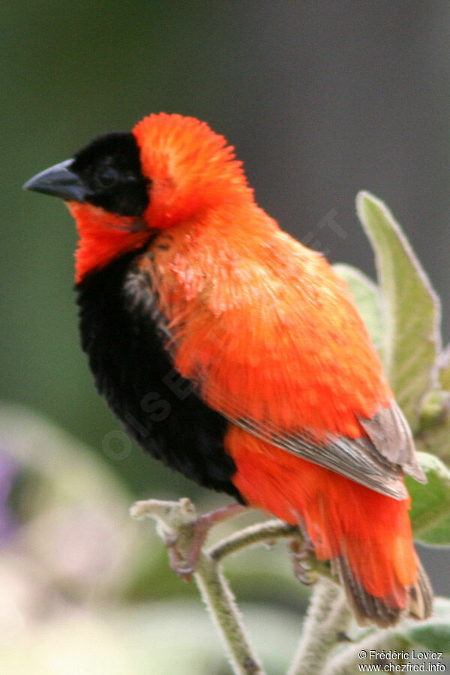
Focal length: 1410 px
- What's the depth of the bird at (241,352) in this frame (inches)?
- 9.7 inches
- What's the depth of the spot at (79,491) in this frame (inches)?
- 12.0 inches
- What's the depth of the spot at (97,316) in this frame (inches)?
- 10.4 inches
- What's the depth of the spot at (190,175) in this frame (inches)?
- 10.6 inches
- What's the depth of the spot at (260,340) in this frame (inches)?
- 9.7 inches
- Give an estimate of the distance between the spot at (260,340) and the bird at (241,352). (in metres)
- 0.004 metres
